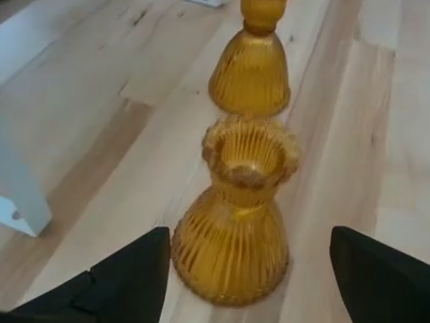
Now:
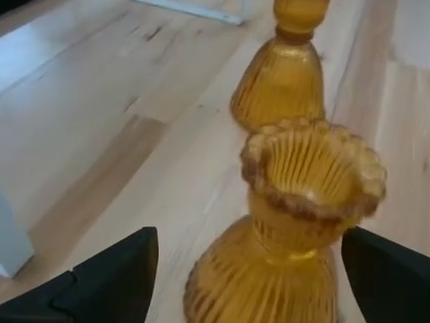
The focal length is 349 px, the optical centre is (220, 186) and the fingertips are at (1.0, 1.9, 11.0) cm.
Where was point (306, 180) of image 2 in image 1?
[251, 158]
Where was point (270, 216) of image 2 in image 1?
[225, 185]
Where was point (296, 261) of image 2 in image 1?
[248, 214]
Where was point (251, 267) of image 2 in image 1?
[217, 223]
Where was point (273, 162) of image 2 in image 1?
[226, 146]
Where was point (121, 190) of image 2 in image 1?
[119, 164]
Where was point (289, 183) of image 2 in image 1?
[238, 161]
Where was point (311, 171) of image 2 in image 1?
[254, 151]
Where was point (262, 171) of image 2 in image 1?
[216, 153]
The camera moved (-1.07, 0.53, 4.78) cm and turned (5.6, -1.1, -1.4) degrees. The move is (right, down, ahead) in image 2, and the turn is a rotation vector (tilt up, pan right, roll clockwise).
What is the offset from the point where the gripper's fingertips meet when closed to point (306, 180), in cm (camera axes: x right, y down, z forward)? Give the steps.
Same point in image 1: (251, 158)
Lens distortion: small
Corrected for the turn = (251, 158) rotated by (-5.6, 1.1, 1.4) degrees = (258, 193)
Parallax in x = 258 − 306 = -48 px
Pixels from centre = 258 − 220 = 38 px
Depth = (focal length × move right − pixels from centre × move ahead) / parallax = (349 × (-1.07) − 38 × 4.78) / (-48) = (-373.43 − 181.64) / (-48) = -555.07 / (-48) = 11.6 cm
Right of the camera = (x − centre x) × depth / focal length = (306 − 220) × 11.6 / 349 = 2.9 cm
Down from the camera = (y − centre y) × depth / focal length = (180 − 186) × 11.6 / 349 = -0.2 cm
Offset = (right, down, depth) − fingertips = (2.9, -0.2, 11.6) − (1.0, 1.9, 11.0) = (1.9, -2.1, 0.6) cm
If I closed now, would that point be between the fingertips? maybe
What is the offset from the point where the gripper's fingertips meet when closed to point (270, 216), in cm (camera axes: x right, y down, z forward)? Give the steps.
Same point in image 1: (225, 185)
Lens distortion: small
Corrected for the turn = (225, 185) rotated by (-5.6, 1.1, 1.4) degrees = (231, 219)
Parallax in x = 231 − 270 = -39 px
Pixels from centre = 231 − 220 = 11 px
Depth = (focal length × move right − pixels from centre × move ahead) / parallax = (349 × (-1.07) − 11 × 4.78) / (-39) = (-373.43 − 52.58) / (-39) = -426.01 / (-39) = 10.9 cm
Right of the camera = (x − centre x) × depth / focal length = (270 − 220) × 10.9 / 349 = 1.6 cm
Down from the camera = (y − centre y) × depth / focal length = (216 − 186) × 10.9 / 349 = 0.9 cm
Offset = (right, down, depth) − fingertips = (1.6, 0.9, 10.9) − (1.0, 1.9, 11.0) = (0.6, -1.0, -0.1) cm
If I closed now, would that point be between the fingertips? yes
